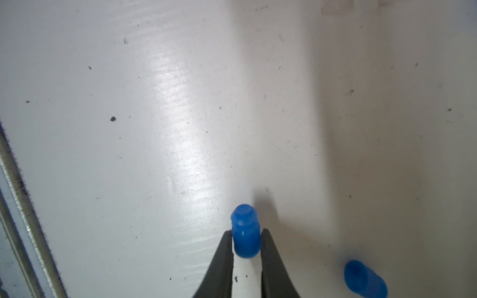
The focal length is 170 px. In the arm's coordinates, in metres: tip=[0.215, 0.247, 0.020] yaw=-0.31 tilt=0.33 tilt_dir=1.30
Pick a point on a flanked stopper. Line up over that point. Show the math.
Flanked stopper: at (245, 219)
Where the gripper would land: (243, 241)
Gap right in the picture ≈ 0.000 m
Gap up in the picture ≈ 0.016 m
Picture right, in the arm's axes = (cos(yaw), sin(yaw)) = (cos(-0.31), sin(-0.31)) = (0.952, -0.305)
Picture up, in the arm's axes = (-sin(yaw), cos(yaw)) = (0.305, 0.952)
Move = gap right × picture right + gap up × picture up = 0.000 × (0.952, -0.305) + 0.016 × (0.305, 0.952) = (0.005, 0.015) m
New position = tip + move = (0.215, 0.247) + (0.005, 0.015) = (0.220, 0.262) m
Length of the move = √(0.005² + 0.015²) = 0.016 m
Lined up before moving (within 0.02 m)? 0.016 < 0.02, so yes
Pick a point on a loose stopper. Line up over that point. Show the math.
Loose stopper: at (365, 279)
Where the gripper would land: (243, 241)
Gap right in the picture ≈ 0.070 m
Gap up in the picture ≈ -0.021 m
Picture right, in the arm's axes = (cos(yaw), sin(yaw)) = (cos(-0.31), sin(-0.31)) = (0.952, -0.305)
Picture up, in the arm's axes = (-sin(yaw), cos(yaw)) = (0.305, 0.952)
Move = gap right × picture right + gap up × picture up = 0.070 × (0.952, -0.305) + (-0.021) × (0.305, 0.952) = (0.060, -0.041) m
New position = tip + move = (0.215, 0.247) + (0.060, -0.041) = (0.275, 0.206) m
Length of the move = √(0.060² + (-0.041)²) = 0.073 m
Lined up before moving (within 0.02 m)? 0.073 ≥ 0.02, so no
